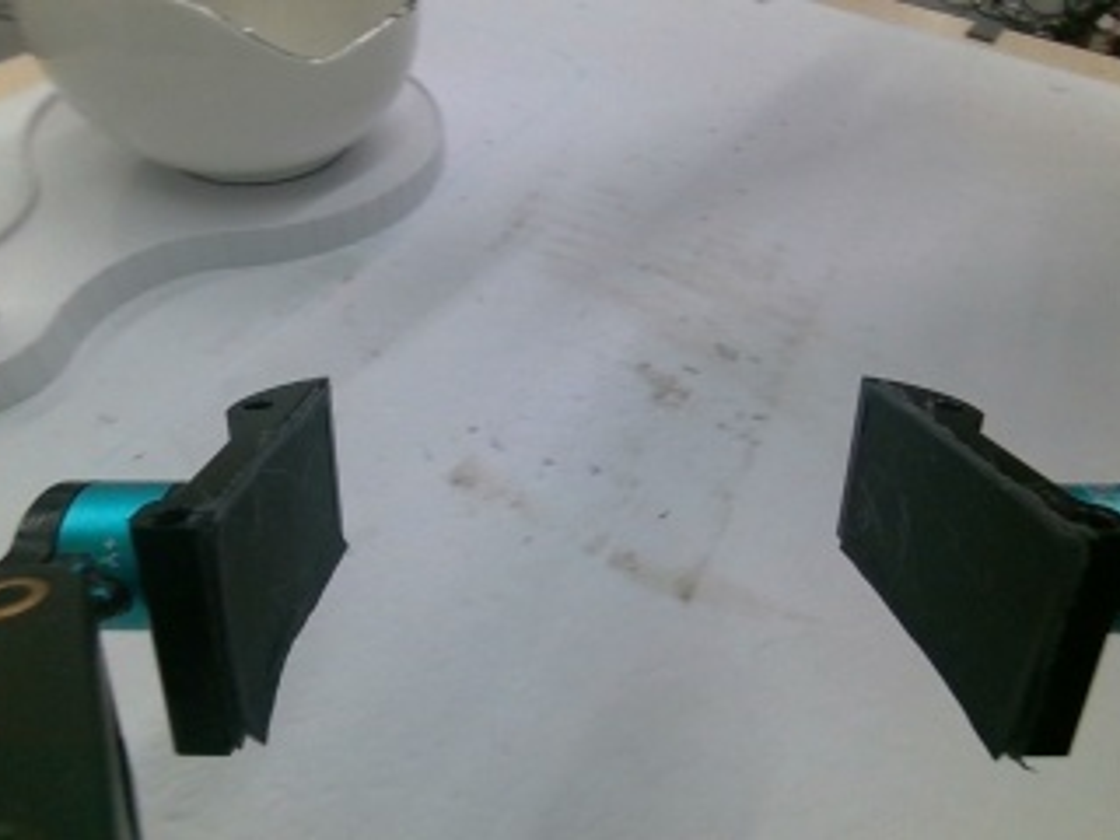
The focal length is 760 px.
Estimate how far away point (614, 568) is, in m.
0.204
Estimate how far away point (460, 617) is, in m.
0.190
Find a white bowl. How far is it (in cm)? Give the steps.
Location: (239, 89)
Edge pixels: (64, 91), (397, 91)
Size in the image = 397 - 64 = 333 px
Physical size ≈ 11.0 cm
Distance from the camera = focal length · physical size / size in the image = 760 · 11.0 / 333 = 25.1 cm
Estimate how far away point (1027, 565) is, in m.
0.075
